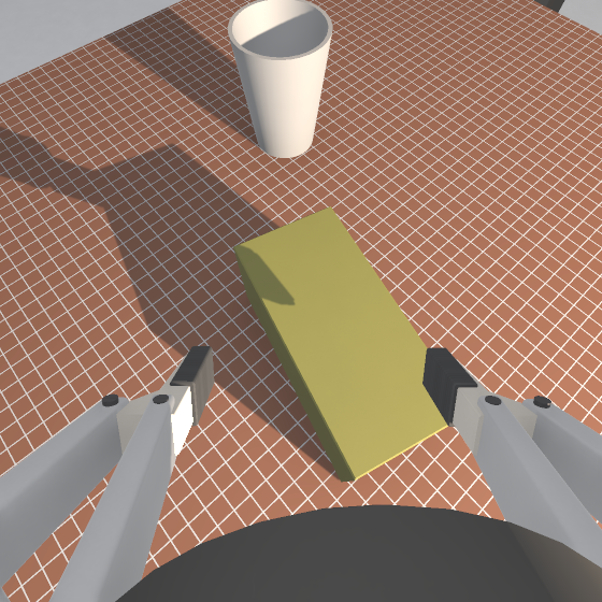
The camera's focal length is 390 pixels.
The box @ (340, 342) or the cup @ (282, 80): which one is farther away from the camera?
Looks like the cup.
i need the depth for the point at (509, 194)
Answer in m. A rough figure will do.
0.33m.
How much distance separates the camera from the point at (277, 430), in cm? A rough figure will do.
That's 25cm.
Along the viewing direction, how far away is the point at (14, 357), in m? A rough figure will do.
The depth is 0.27m.
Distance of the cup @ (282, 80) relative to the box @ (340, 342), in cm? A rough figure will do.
The distance is about 19cm.
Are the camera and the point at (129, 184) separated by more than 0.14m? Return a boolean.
true
